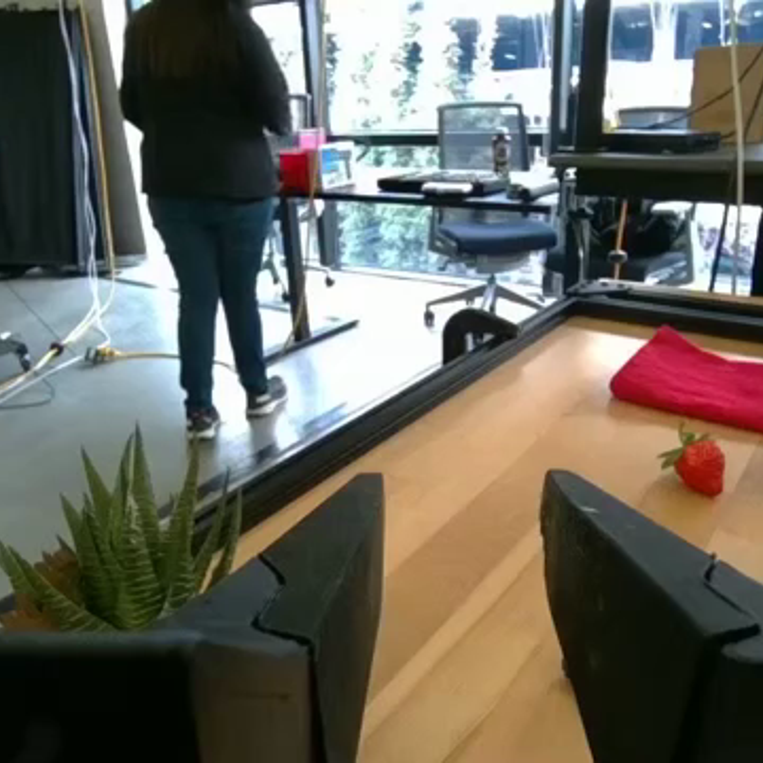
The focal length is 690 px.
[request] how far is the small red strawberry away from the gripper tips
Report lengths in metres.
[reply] 0.394 metres
